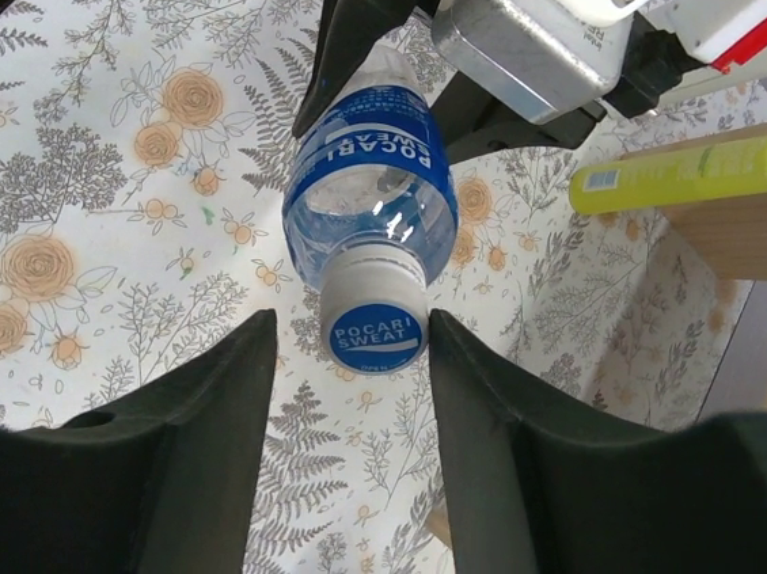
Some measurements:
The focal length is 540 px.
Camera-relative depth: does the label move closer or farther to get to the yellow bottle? farther
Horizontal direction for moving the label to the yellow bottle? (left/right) right
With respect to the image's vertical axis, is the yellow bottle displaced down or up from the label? up
